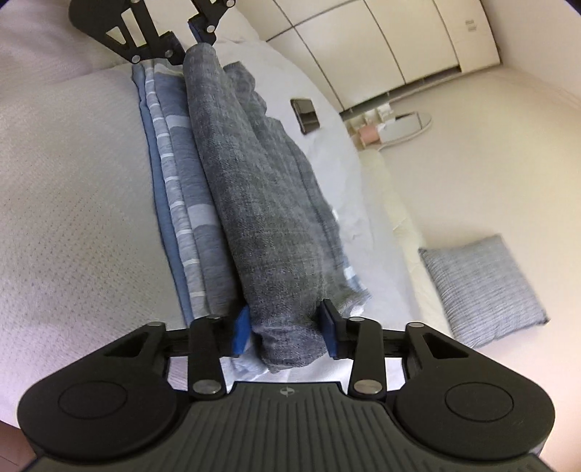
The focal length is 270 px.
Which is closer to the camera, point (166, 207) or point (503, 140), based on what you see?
point (166, 207)

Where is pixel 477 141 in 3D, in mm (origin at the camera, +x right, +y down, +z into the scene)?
(1181, -680, 1307)

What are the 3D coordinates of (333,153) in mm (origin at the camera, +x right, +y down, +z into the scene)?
(95, -211, 570)

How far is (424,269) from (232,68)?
846 millimetres

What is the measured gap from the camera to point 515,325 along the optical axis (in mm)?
613

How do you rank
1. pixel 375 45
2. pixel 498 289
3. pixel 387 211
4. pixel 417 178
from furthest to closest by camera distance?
pixel 375 45 → pixel 417 178 → pixel 387 211 → pixel 498 289

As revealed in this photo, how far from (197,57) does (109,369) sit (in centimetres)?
21.0

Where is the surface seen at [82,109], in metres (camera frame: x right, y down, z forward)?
(-0.123, -0.082, 0.108)

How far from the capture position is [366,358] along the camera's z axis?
70 millimetres

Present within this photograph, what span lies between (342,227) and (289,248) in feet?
1.290

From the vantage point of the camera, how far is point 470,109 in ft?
4.984

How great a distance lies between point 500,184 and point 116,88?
1510mm

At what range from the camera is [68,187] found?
0.093m

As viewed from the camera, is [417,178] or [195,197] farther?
[417,178]

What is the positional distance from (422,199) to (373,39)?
1610 mm

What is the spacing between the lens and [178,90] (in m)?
0.171

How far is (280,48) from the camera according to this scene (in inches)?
71.58

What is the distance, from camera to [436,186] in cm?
126.3

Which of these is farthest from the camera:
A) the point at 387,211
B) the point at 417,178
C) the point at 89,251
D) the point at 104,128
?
the point at 417,178

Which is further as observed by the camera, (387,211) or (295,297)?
(387,211)

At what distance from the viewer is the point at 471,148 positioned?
1.300m

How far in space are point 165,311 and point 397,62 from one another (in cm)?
261.6

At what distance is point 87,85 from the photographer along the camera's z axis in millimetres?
115
